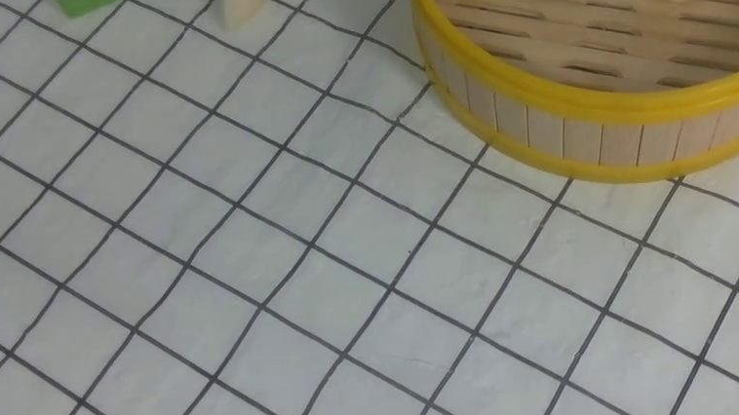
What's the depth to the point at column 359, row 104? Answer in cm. 49.1cm
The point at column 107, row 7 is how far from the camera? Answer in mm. 558mm
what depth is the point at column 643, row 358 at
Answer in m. 0.393m
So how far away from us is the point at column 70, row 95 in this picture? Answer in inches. 20.9in
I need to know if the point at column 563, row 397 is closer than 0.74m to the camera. Yes
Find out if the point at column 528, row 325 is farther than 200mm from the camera Yes
